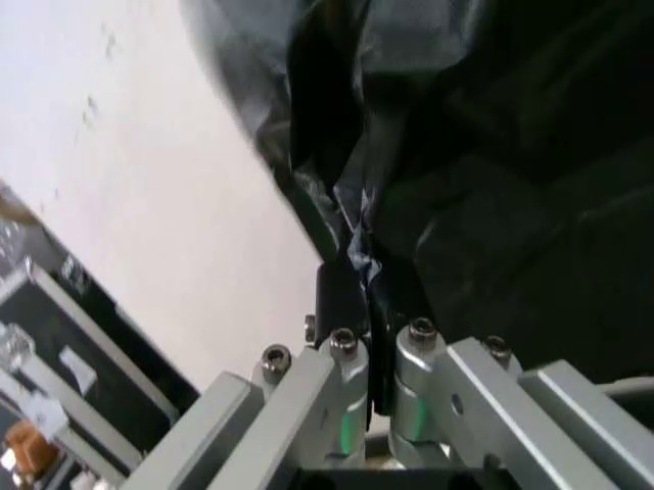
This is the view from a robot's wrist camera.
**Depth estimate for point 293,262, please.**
49.5 centimetres.

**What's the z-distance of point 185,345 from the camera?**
Around 72.9 centimetres.

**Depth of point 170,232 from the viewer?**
I'd estimate 56.2 centimetres.

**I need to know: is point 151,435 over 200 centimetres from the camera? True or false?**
false

